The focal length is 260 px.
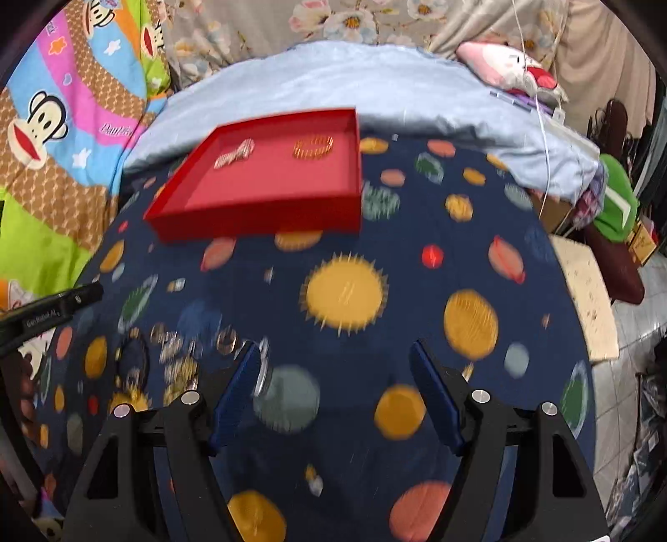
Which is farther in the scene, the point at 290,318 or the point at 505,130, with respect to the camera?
the point at 505,130

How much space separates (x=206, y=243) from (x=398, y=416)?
25.1 cm

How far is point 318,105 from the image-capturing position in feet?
1.283

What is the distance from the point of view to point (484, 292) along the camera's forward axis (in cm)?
20.2

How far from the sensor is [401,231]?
0.247 m

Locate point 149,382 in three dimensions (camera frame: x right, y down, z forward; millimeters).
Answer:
(-168, 91, 175)

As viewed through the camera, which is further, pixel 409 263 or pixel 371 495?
pixel 409 263

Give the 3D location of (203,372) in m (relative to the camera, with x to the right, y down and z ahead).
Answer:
(-0.107, 0.075, 0.181)

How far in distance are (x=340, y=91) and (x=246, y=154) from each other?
0.880 ft

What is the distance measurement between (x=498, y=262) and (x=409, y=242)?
9.5 centimetres

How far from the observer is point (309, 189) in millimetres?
294

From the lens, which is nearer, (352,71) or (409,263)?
(409,263)

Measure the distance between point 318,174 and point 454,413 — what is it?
0.309 meters

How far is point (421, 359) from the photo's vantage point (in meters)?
0.098

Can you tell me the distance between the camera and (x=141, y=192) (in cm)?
36.8

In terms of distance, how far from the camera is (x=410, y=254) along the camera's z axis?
0.754 feet

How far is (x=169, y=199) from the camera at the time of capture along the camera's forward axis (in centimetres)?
27.0

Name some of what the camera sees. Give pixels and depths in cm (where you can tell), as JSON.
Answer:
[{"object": "red tray", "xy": [257, 216], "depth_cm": 23.1}, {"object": "tiled floor", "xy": [633, 376]}, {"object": "gold bangle", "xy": [312, 146]}, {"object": "light blue quilt", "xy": [376, 86], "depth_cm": 46.5}, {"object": "pink plush toy", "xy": [503, 69]}, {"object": "navy planet-print cloth", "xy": [417, 266], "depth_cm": 22.2}]
